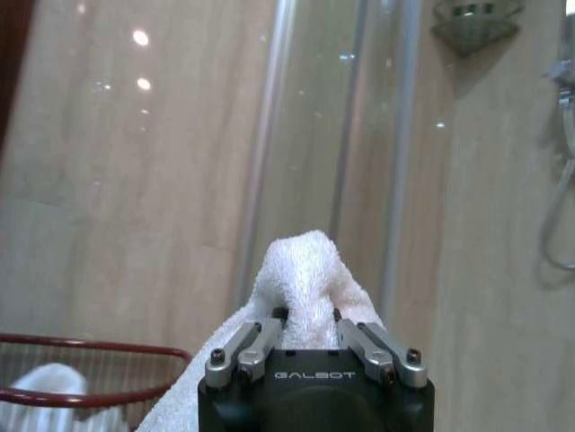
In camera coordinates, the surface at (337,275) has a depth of 22.5 cm.
